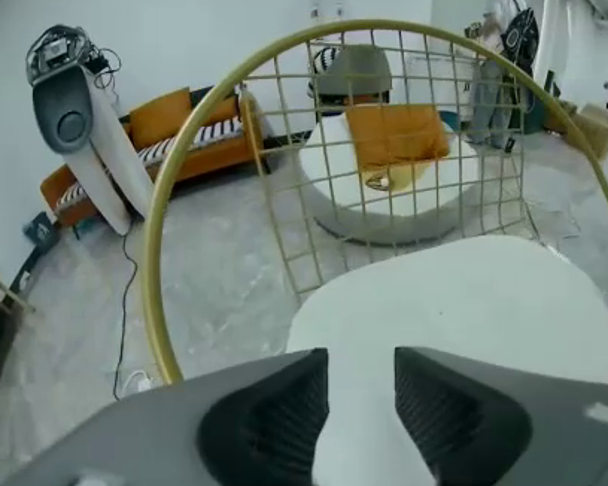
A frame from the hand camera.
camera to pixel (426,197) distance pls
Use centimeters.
Approximately 80.5 centimeters
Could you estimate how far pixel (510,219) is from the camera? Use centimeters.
Approximately 89.6 centimeters
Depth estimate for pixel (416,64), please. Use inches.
Approximately 63.7 inches
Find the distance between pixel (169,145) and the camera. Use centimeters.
Approximately 137.3 centimeters
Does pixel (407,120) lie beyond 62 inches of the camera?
Nope
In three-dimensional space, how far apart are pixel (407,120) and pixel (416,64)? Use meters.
Approximately 1.325 meters
